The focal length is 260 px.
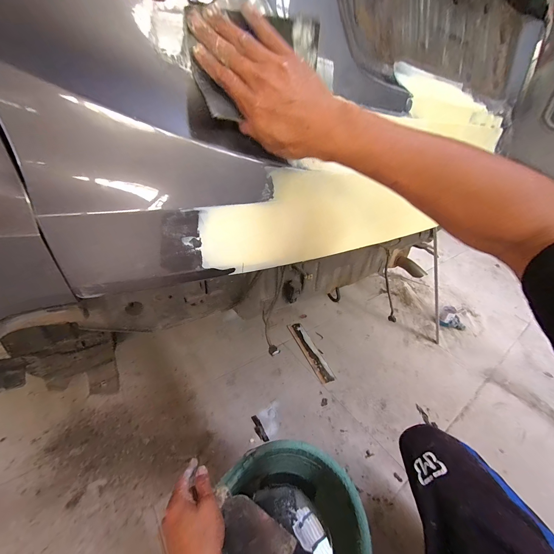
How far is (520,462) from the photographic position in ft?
2.50

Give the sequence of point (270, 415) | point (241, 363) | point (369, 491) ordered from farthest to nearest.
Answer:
point (241, 363), point (270, 415), point (369, 491)

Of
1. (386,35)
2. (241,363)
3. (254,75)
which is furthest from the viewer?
(241,363)

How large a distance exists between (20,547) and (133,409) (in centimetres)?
32.1

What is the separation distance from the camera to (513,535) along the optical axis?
15.64 inches

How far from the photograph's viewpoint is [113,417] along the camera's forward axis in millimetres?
786

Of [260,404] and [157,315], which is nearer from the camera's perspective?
[157,315]

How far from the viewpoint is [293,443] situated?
0.58m

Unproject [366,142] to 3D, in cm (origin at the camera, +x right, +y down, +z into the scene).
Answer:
(8.8, -13.1, 25.1)

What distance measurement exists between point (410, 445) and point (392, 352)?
0.60 meters

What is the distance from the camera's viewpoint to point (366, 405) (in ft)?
2.93

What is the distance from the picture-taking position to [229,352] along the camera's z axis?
104.6 centimetres

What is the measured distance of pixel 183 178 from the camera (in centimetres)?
29.4

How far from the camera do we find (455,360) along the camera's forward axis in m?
1.09

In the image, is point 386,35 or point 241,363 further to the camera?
point 241,363

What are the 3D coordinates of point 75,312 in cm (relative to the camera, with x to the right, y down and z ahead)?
(-29.1, 5.1, 37.2)

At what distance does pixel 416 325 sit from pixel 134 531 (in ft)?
4.14

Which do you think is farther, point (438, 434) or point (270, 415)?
point (270, 415)

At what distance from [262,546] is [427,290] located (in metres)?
1.53

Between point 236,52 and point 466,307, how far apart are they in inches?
62.78

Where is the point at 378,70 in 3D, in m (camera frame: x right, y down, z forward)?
(0.142, -0.290, 0.360)

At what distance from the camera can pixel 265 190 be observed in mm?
335

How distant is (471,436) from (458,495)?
48.9 cm
